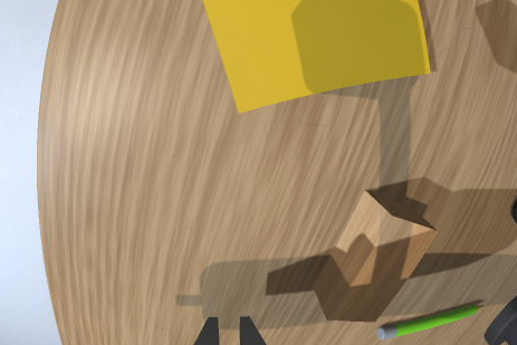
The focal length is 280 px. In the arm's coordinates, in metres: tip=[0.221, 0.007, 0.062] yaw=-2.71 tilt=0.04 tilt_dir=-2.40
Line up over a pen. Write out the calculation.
Pen: pixel (425, 322)
Where the gripper would land: (226, 294)
Gap right in the picture ~ 0.157 m
Gap up in the picture ~ -0.053 m
Picture right, in the arm's axes = (cos(yaw), sin(yaw)) = (cos(-2.71), sin(-2.71)) = (-0.908, -0.418)
Picture up, in the arm's axes = (-sin(yaw), cos(yaw)) = (0.418, -0.908)
Move = gap right * picture right + gap up * picture up = 0.157 * (-0.908, -0.418) + (-0.053) * (0.418, -0.908) = (-0.165, -0.018) m
Goal = tip + move = (0.221, 0.007) + (-0.165, -0.018) = (0.056, -0.011) m
Length of the move = sqrt((-0.165)**2 + (-0.018)**2) = 0.166 m
Already lined up (within 0.02 m)? 0.166 >= 0.02, so no
